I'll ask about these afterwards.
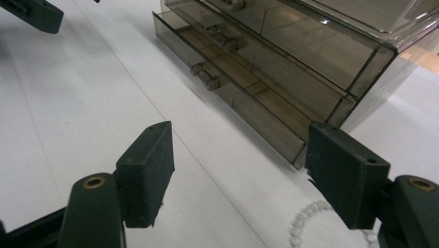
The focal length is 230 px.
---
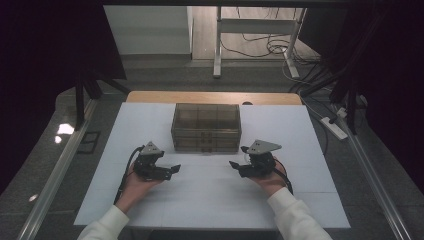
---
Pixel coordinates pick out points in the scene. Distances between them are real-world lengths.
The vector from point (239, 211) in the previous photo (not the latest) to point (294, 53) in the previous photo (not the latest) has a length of 11 centimeters.
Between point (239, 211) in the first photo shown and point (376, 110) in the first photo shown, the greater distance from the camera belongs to point (376, 110) in the first photo shown.
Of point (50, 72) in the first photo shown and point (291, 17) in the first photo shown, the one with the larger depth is point (50, 72) in the first photo shown.
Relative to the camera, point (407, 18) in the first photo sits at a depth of 12 centimeters.
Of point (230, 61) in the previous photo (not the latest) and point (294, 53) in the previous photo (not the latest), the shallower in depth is point (294, 53) in the previous photo (not the latest).
